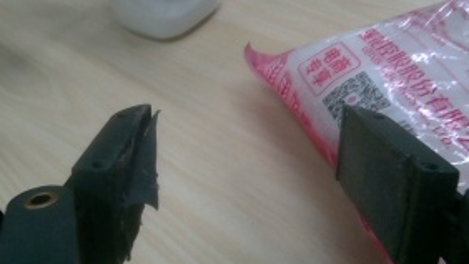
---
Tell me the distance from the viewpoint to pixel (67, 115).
~22.4 cm
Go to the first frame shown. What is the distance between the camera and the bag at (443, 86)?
~13.8 cm
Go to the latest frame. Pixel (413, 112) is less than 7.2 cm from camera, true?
no
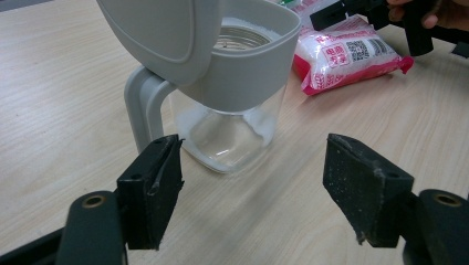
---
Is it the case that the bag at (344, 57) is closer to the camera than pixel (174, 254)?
no
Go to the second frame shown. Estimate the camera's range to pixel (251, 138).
~21.2 cm
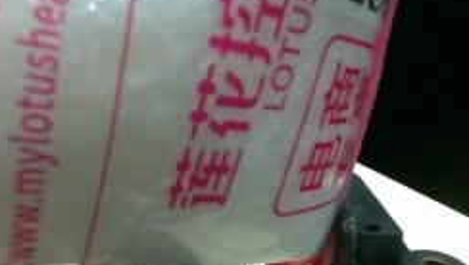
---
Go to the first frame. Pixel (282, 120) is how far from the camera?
~20.4 cm
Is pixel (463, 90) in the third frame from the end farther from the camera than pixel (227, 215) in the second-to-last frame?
no
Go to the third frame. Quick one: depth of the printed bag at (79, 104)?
~4.9 cm
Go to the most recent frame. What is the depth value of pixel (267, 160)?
~6.1 cm
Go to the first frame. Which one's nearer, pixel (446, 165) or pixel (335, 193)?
pixel (446, 165)
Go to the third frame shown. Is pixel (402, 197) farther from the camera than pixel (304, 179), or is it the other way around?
pixel (402, 197)
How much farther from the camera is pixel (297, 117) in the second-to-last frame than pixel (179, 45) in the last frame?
19.3 cm
